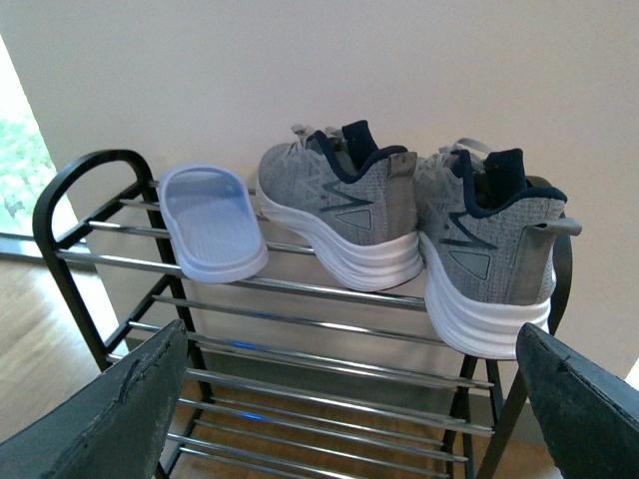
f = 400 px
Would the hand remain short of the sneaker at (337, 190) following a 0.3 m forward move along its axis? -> No
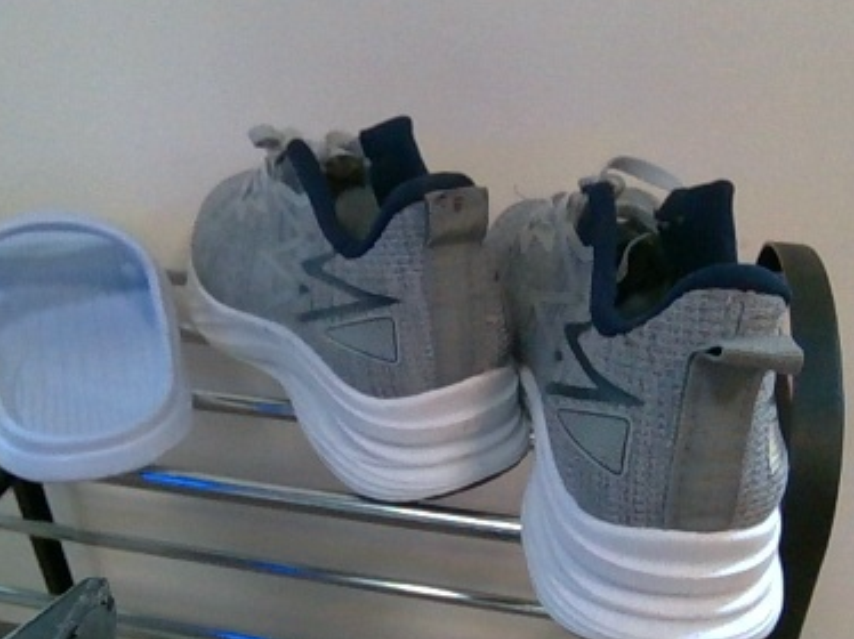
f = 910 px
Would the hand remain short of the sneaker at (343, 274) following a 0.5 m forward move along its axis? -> No
